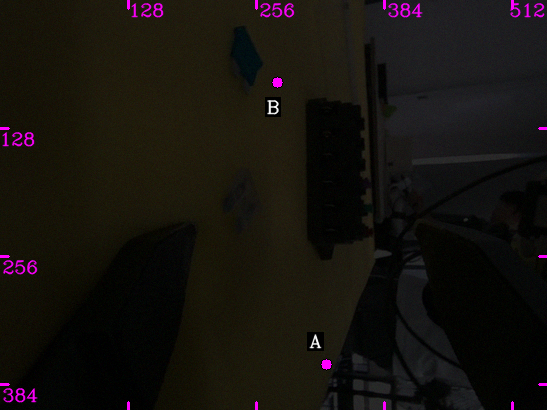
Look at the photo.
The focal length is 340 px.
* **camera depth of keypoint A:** 23 cm
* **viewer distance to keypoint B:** 17 cm
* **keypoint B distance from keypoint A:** 19 cm
